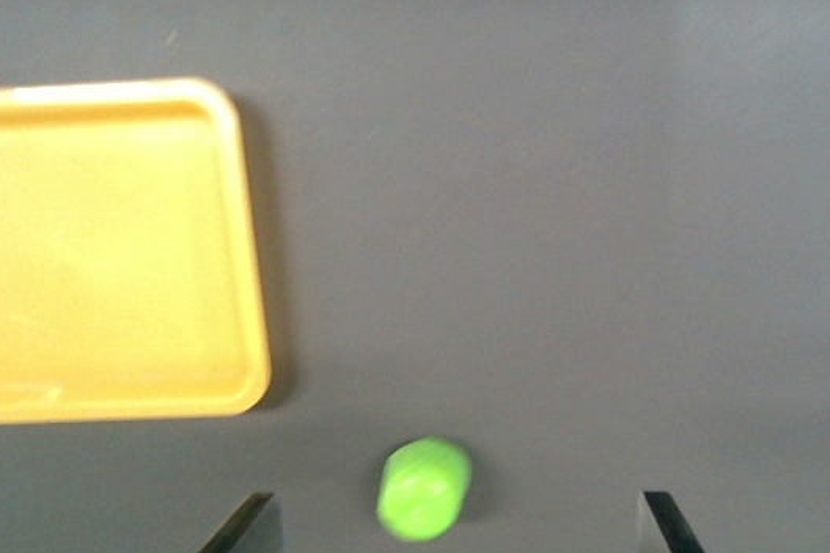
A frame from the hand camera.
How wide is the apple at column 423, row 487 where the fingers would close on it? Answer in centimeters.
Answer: 6.8 centimeters
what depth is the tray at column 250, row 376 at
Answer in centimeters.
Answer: 49.9 centimeters
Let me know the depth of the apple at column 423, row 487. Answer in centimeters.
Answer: 47.5 centimeters
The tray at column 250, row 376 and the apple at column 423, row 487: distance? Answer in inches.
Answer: 6.7 inches
